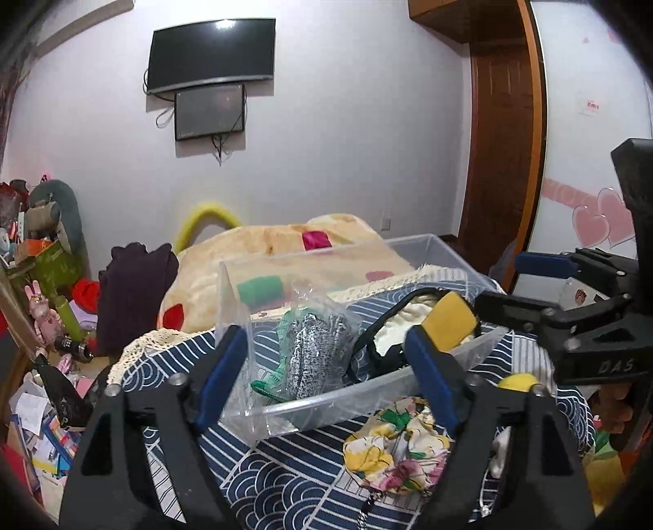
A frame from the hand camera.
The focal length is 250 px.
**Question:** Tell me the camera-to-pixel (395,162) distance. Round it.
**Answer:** Pixel (395,162) sits about 168 centimeters away.

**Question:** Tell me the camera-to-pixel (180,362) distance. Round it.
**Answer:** Pixel (180,362) sits about 21 centimeters away.

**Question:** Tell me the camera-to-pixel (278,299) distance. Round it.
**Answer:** Pixel (278,299) sits about 27 centimeters away.

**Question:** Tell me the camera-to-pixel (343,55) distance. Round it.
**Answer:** Pixel (343,55) sits about 119 centimeters away.

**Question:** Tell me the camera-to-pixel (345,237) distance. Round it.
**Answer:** Pixel (345,237) sits about 81 centimeters away.

